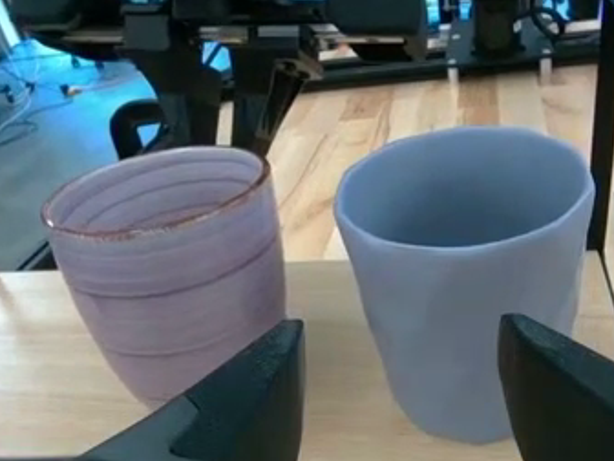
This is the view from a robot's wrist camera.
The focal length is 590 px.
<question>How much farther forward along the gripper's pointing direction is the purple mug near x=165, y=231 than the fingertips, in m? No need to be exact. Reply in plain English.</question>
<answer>The forward distance from the fingertips along the gripper's pointing direction to the purple mug near x=165, y=231 is 0.08 metres.</answer>
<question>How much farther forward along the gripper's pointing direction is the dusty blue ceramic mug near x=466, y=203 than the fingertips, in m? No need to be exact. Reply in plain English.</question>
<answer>The forward distance from the fingertips along the gripper's pointing direction to the dusty blue ceramic mug near x=466, y=203 is 0.14 metres.</answer>
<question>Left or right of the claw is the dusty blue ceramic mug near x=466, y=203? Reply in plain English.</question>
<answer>With the gripper as reference, the dusty blue ceramic mug near x=466, y=203 sits to the right.</answer>
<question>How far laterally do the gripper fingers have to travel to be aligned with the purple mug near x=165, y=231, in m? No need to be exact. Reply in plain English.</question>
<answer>The left/right gap between the gripper fingers and the purple mug near x=165, y=231 measures 0.07 metres to the left.</answer>
